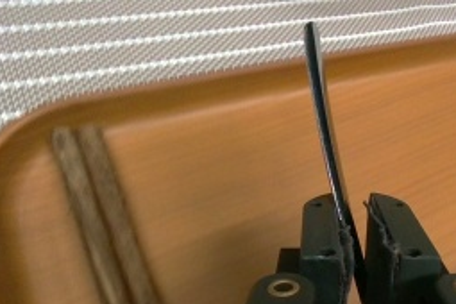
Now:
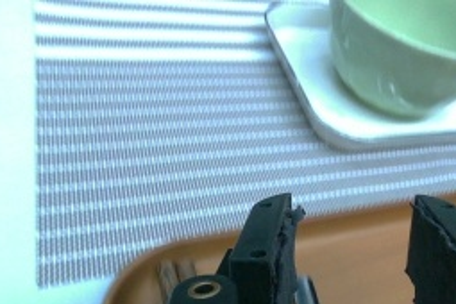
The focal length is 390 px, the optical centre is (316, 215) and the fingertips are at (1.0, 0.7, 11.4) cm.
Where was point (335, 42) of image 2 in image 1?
out of view
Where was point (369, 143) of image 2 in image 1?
out of view
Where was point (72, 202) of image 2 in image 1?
out of view
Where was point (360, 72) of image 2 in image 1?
out of view
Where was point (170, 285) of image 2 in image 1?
[69, 157]
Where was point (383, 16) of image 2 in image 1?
out of view
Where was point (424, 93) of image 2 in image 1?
out of view
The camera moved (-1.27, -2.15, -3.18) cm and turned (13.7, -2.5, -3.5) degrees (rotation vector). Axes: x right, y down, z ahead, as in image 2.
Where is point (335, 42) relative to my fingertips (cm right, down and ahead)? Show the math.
In image 1: out of view, so can't triangulate
Depth by eye ≈ 24.5 cm
Right of the camera = (x - centre x) * depth / focal length = (335 - 316) * 24.5 / 390 = 1.2 cm
Down from the camera = (y - centre y) * depth / focal length = (42 - 215) * 24.5 / 390 = -10.9 cm
Offset = (right, down, depth) - fingertips = (1.2, -10.9, 24.5) - (1.0, 0.7, 11.4) = (0.2, -11.6, 13.1) cm
Would the fingertips close on that exact spot? no
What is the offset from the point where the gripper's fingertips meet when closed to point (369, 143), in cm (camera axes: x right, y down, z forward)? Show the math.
In image 1: out of view, so can't triangulate
Depth by eye ≈ 24.3 cm
Right of the camera = (x - centre x) * depth / focal length = (369 - 316) * 24.3 / 390 = 3.3 cm
Down from the camera = (y - centre y) * depth / focal length = (143 - 215) * 24.3 / 390 = -4.5 cm
Offset = (right, down, depth) - fingertips = (3.3, -4.5, 24.3) - (1.0, 0.7, 11.4) = (2.3, -5.2, 12.9) cm
Would the fingertips close on that exact spot? no
